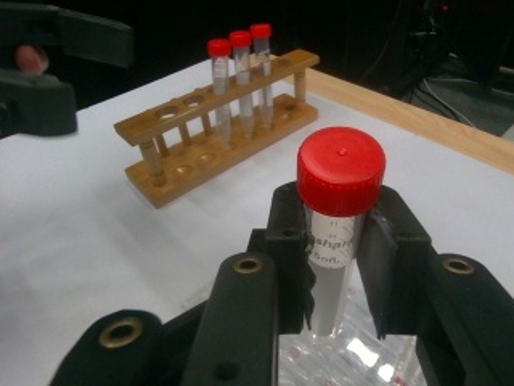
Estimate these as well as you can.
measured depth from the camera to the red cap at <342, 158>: 7 centimeters
